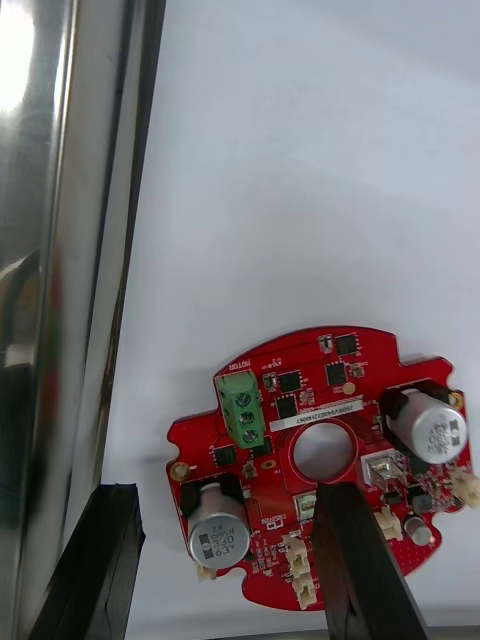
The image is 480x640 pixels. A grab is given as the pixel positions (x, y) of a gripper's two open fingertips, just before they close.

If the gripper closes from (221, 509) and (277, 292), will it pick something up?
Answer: No

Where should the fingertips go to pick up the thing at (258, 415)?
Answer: [[182, 420], [296, 387]]

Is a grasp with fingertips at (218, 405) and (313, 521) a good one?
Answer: No

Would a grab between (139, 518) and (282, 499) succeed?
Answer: Yes

